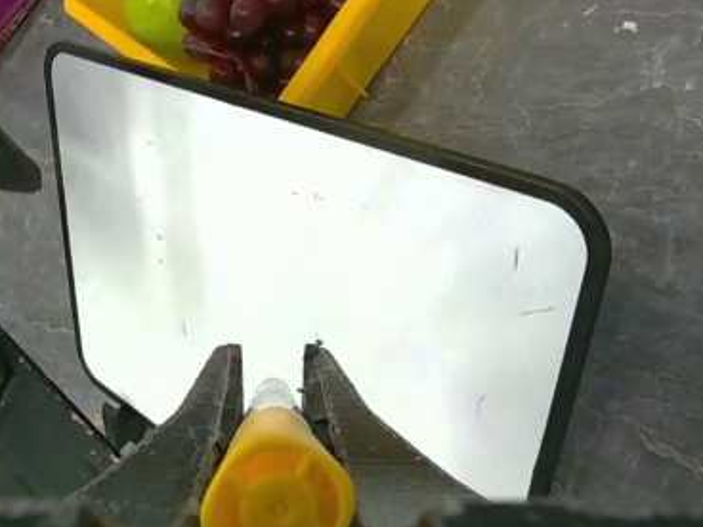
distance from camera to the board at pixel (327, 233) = 28.3 centimeters.
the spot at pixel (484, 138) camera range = 40.6 centimeters.
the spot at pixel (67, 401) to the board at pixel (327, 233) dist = 29.9 centimeters.
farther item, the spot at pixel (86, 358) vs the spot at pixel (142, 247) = The spot at pixel (86, 358).
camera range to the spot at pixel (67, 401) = 49.3 centimeters.
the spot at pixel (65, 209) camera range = 40.9 centimeters.
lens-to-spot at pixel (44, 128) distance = 59.1 centimeters.
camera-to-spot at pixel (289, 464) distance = 7.4 centimeters.
